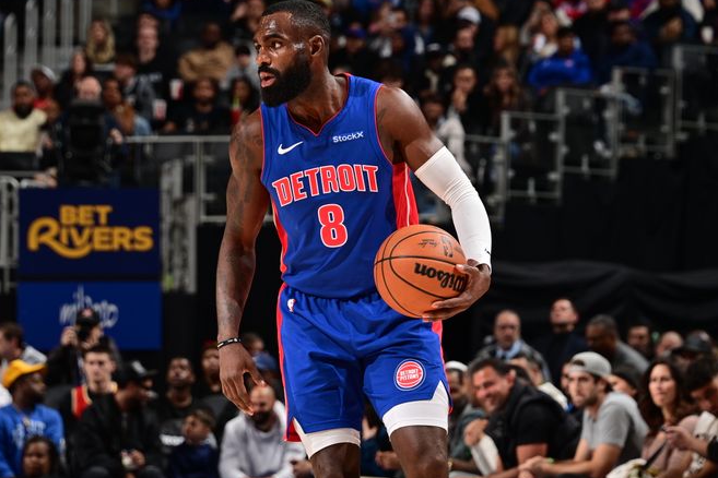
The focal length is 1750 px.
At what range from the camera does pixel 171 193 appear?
1656cm

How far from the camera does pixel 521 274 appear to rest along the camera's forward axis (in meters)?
17.3

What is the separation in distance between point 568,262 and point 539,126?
4.81 ft

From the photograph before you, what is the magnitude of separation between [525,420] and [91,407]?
11.7ft

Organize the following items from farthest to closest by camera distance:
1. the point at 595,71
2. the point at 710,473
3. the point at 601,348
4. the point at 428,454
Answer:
1. the point at 595,71
2. the point at 601,348
3. the point at 710,473
4. the point at 428,454

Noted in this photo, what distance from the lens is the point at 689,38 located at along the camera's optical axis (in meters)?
20.9

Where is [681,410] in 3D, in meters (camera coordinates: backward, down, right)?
(-11.61, 1.13, 2.13)

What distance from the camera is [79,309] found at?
15.7 meters

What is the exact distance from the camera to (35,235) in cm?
1586

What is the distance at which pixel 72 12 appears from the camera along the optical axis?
71.1 ft

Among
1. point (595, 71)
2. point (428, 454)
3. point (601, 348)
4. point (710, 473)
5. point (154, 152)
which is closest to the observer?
point (428, 454)

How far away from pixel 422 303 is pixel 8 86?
14.0m

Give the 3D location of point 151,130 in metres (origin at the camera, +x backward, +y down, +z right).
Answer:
(-18.64, -1.16, -2.21)

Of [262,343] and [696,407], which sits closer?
[696,407]

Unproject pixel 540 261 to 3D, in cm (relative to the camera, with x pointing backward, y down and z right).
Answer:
(-1883, 24, 194)

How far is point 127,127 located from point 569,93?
4643mm

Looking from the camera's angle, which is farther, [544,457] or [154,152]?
[154,152]

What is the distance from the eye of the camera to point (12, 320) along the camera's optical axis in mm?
16084

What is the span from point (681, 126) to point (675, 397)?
889cm

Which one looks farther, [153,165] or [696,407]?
[153,165]

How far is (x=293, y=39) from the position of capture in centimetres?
732

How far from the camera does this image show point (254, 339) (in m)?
15.2

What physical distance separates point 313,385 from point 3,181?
9474 millimetres
